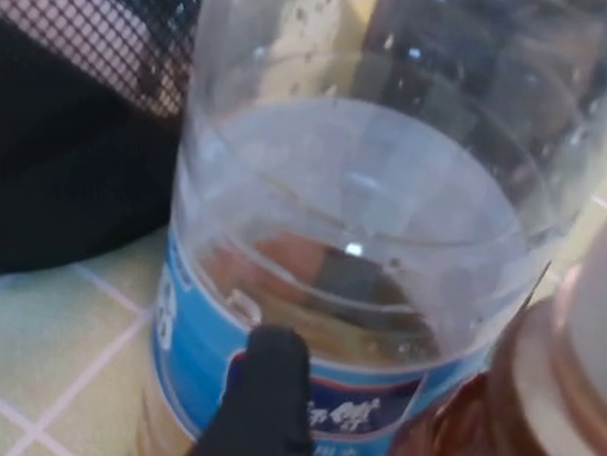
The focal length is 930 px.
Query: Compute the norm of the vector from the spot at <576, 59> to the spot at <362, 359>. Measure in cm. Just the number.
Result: 5.6
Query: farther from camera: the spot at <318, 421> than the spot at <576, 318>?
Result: Yes
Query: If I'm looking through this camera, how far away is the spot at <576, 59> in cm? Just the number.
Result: 11.8
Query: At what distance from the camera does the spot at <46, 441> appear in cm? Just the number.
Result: 24.0
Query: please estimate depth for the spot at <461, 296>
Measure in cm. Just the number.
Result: 14.1
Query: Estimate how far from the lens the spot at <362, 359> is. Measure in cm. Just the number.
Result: 14.7
